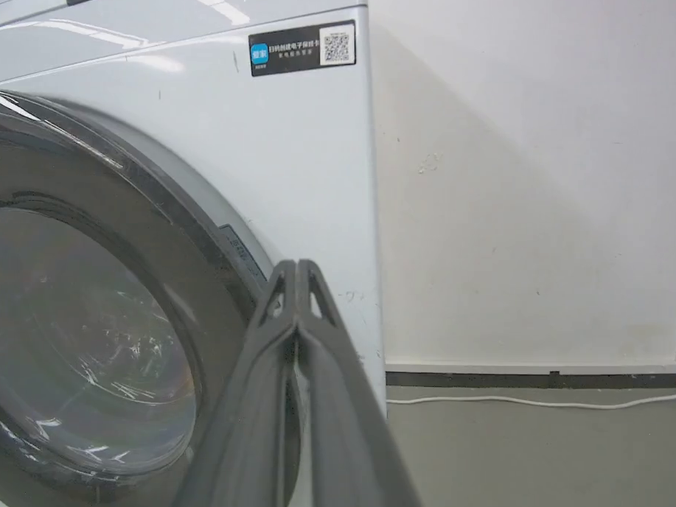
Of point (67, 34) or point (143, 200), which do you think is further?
point (67, 34)

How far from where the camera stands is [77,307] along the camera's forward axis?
34.5 cm

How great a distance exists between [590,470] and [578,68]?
0.729 metres

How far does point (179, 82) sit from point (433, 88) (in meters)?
0.598

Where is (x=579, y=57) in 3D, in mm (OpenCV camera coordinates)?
(425, -348, 677)

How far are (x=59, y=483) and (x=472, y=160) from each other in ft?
2.693

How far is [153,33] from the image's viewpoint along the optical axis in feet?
0.724

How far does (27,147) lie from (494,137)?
742mm

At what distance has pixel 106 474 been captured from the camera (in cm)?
35.5

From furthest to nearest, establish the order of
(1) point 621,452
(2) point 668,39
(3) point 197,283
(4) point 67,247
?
(1) point 621,452
(2) point 668,39
(4) point 67,247
(3) point 197,283

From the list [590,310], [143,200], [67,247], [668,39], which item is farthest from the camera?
[590,310]

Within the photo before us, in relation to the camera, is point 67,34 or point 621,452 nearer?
point 67,34

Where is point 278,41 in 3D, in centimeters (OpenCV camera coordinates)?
(-3.7, -13.0, 21.6)

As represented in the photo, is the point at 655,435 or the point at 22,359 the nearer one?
the point at 22,359

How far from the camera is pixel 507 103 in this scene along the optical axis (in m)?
0.713

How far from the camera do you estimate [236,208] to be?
0.254m

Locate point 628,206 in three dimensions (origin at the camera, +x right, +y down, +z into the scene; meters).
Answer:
(0.557, -0.091, 0.758)

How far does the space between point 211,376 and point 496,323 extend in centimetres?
75.0

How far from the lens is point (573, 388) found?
0.888m

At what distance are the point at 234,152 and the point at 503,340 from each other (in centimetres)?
81.9

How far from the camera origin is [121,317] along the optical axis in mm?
344

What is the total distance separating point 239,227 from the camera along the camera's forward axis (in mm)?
249

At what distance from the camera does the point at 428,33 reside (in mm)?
684
